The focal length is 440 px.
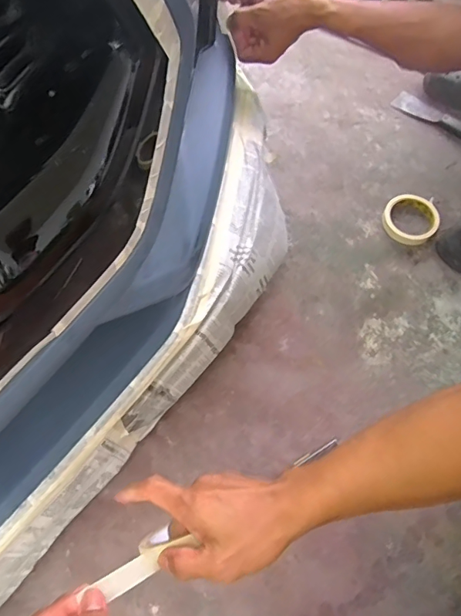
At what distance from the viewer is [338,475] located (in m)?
0.37

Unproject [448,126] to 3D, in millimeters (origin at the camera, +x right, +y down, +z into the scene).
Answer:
(445, -371, 900)

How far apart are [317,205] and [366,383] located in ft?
1.12

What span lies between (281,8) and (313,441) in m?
0.61

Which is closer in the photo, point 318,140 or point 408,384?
point 408,384

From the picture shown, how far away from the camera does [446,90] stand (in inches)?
35.00

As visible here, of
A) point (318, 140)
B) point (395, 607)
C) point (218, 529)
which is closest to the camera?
point (218, 529)

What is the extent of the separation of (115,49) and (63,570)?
2.087ft

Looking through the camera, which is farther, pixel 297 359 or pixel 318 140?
pixel 318 140

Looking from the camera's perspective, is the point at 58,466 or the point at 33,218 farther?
the point at 58,466

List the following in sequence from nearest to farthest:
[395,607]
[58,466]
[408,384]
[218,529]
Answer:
[218,529] → [58,466] → [395,607] → [408,384]

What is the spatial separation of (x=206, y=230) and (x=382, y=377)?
37.5cm

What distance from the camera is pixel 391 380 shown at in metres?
0.71

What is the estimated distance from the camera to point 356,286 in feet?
2.52

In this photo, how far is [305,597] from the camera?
584 millimetres

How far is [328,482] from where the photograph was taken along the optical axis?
369mm

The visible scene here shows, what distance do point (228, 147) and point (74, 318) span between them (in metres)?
0.41

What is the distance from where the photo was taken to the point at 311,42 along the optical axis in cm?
99.2

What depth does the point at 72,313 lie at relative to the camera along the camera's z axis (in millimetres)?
319

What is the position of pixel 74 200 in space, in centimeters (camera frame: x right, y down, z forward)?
(-9.5, -6.5, 26.8)

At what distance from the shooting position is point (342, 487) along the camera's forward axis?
0.37 m

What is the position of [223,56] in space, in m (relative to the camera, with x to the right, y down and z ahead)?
(-0.011, -0.369, 0.648)

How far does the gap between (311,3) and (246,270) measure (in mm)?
371
